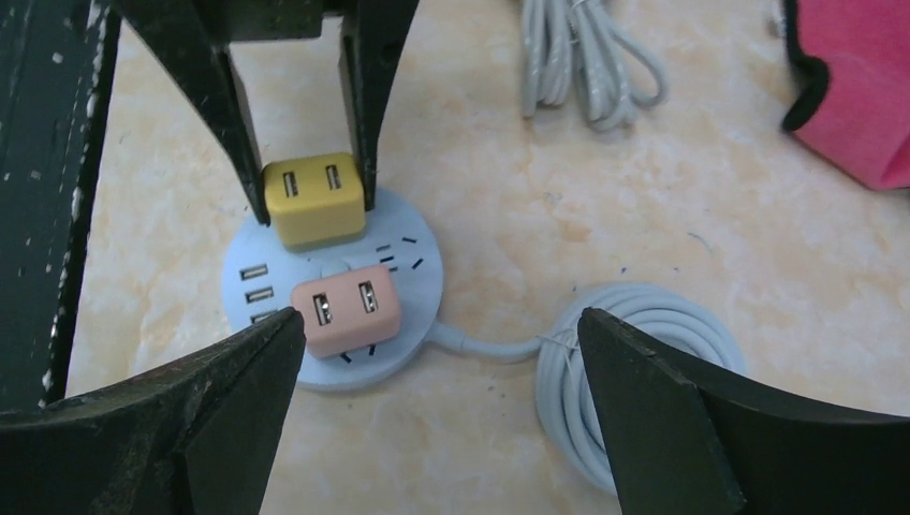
Query: Suppose the lens faces south horizontally: is the yellow adapter more to the west or east of the image centre?
Result: East
Query: Judged from the camera's view, is the sentence 'the yellow adapter is not on the gripper's left' true or false?
Result: False
